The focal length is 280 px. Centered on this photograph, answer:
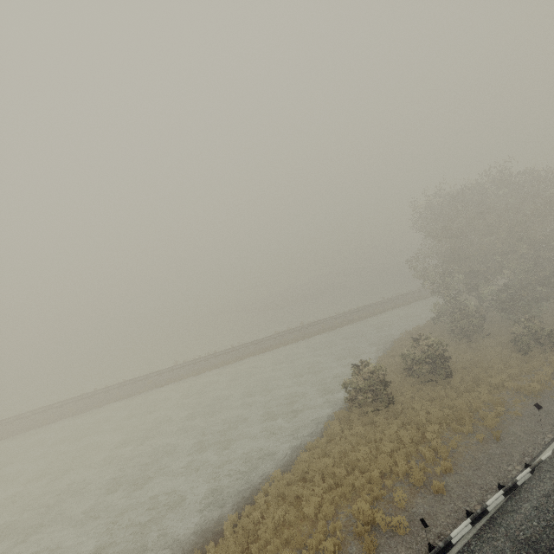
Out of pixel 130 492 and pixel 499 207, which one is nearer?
pixel 130 492

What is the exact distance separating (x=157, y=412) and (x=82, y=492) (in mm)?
9311

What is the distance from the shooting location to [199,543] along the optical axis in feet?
37.3

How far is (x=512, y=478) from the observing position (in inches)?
433

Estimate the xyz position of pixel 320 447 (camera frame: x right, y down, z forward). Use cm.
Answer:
(238, 926, 1509)

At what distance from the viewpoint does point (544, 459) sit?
11336 millimetres

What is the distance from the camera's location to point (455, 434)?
46.6 ft

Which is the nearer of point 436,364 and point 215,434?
point 215,434

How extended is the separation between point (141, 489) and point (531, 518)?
17879 millimetres

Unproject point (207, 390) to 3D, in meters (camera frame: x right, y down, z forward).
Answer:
(-7.14, 11.67, 28.39)

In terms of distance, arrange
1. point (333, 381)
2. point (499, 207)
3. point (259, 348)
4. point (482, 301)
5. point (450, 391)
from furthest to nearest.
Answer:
point (259, 348) → point (482, 301) → point (499, 207) → point (333, 381) → point (450, 391)

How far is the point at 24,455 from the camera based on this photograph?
914 inches

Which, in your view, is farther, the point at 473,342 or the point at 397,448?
the point at 473,342

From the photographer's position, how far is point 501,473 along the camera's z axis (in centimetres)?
1134

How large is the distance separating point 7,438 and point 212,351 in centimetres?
2401

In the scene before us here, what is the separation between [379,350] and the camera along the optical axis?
2895 cm

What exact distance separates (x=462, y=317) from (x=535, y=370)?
754 cm

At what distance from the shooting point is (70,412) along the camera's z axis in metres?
28.6

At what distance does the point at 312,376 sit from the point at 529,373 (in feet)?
51.4

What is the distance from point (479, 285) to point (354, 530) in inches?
958

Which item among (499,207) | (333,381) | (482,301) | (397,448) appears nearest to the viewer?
(397,448)

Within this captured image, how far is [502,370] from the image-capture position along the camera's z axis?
758 inches
